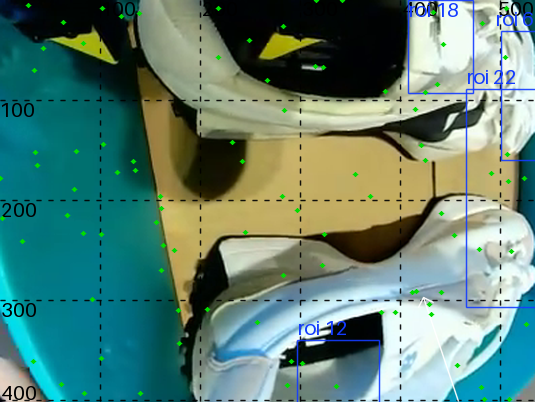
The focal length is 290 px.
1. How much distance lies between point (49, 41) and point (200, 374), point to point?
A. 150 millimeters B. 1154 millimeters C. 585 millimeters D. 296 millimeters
A
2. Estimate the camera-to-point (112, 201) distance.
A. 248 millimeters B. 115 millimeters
B
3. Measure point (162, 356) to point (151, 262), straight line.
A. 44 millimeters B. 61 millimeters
B
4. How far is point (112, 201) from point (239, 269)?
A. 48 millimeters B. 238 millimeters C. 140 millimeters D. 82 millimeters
D
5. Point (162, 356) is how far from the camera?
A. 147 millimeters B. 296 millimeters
A
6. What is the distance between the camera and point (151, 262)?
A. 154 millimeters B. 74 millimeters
A
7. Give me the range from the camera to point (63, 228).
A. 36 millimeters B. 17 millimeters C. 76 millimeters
C
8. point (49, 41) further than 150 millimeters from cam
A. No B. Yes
A
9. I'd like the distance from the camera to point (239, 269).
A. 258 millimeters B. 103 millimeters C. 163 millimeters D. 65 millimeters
C
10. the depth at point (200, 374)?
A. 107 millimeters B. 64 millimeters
A
